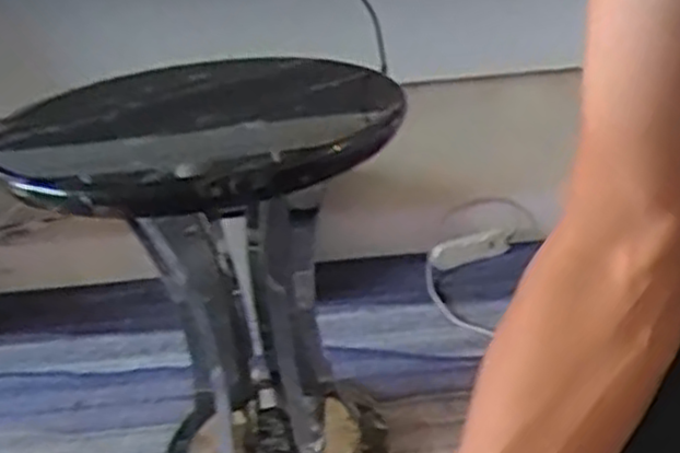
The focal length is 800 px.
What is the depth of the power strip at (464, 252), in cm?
184.5
